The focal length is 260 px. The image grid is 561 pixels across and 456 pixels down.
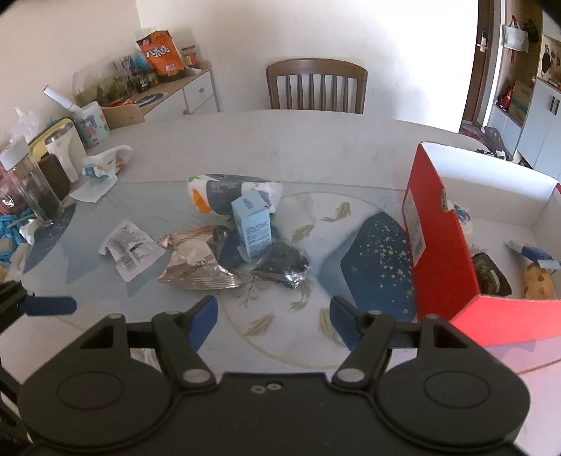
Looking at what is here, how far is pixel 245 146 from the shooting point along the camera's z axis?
1.595ft

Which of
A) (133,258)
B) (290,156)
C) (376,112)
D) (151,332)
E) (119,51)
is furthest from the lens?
(376,112)

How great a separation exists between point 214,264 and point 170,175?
0.264m

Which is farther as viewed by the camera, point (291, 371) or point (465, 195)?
point (465, 195)

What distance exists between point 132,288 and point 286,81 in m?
1.123

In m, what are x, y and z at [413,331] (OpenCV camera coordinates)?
(0.048, 0.032, 0.077)

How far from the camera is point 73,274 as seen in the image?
1.013 ft

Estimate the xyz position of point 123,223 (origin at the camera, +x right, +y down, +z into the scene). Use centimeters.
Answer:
(-23.8, -2.5, 36.2)

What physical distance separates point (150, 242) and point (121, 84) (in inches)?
35.44

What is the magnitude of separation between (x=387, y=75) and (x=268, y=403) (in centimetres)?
131.6

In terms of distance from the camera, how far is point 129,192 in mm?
429

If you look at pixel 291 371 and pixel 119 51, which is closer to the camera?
pixel 291 371

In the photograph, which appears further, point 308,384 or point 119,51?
point 119,51

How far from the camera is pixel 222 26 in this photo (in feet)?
2.904

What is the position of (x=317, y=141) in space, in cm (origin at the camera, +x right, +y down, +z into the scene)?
(8.2, -18.9, 47.7)

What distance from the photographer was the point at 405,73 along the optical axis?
91.8cm

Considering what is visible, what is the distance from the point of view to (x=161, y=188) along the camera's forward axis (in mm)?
422

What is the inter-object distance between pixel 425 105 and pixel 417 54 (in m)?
0.268

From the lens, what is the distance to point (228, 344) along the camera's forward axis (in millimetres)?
239

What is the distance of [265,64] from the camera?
3.369 feet

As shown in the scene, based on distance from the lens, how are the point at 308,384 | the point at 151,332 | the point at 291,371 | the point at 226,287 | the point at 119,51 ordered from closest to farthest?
the point at 308,384, the point at 151,332, the point at 291,371, the point at 226,287, the point at 119,51

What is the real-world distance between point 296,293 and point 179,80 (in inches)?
43.04

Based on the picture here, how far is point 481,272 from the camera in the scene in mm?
227
